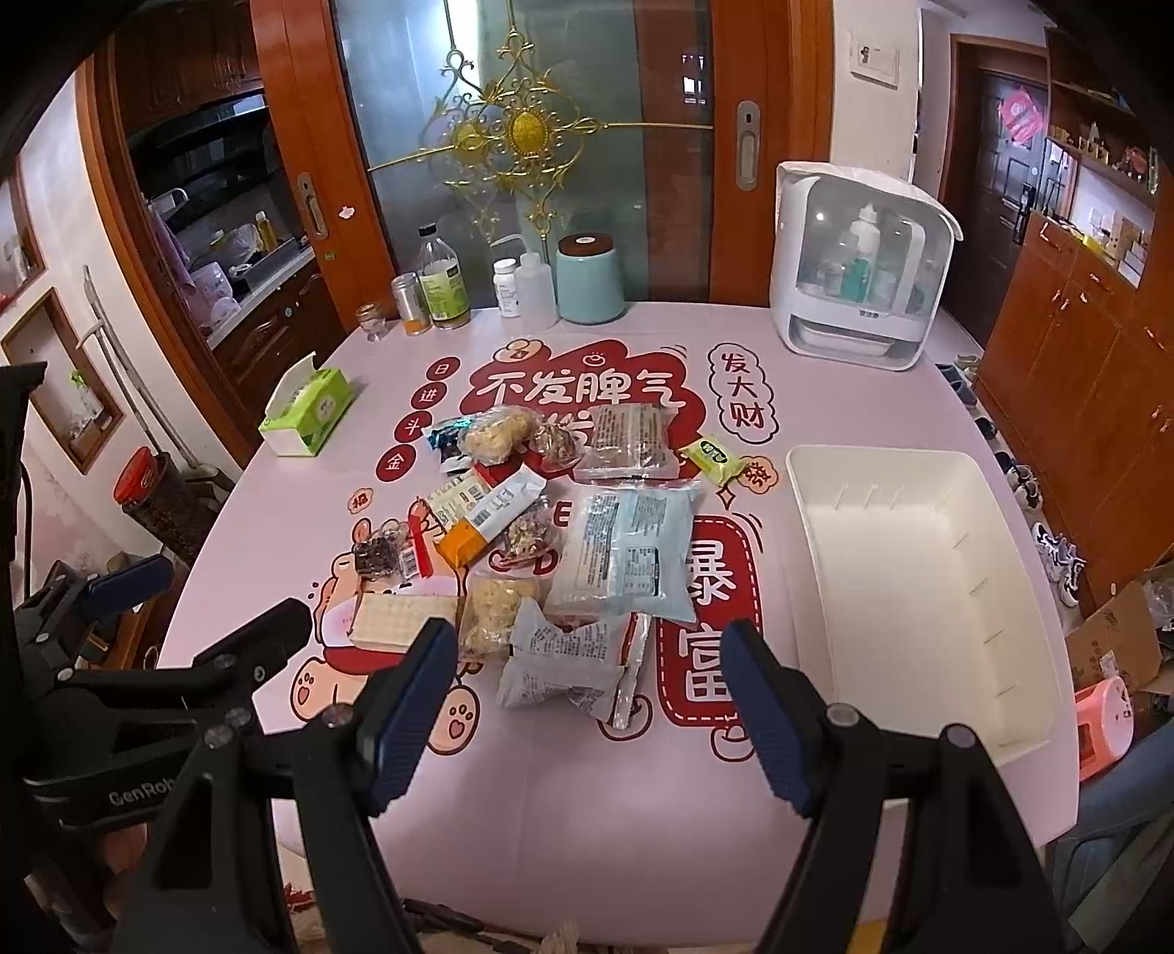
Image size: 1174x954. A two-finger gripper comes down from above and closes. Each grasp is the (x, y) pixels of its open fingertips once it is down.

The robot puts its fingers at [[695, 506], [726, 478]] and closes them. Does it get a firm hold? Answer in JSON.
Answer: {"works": false, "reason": "finger_hits_object"}

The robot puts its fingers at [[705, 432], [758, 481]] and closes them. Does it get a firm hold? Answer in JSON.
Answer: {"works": false, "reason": "slips"}

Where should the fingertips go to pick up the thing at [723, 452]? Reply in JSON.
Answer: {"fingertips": [[688, 440], [745, 487]]}

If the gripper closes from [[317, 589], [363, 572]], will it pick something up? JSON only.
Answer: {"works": false, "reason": "finger_hits_object"}

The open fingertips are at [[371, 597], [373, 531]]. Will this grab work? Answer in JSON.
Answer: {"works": true}

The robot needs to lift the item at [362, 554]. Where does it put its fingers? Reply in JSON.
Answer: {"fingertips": [[353, 570], [403, 551]]}

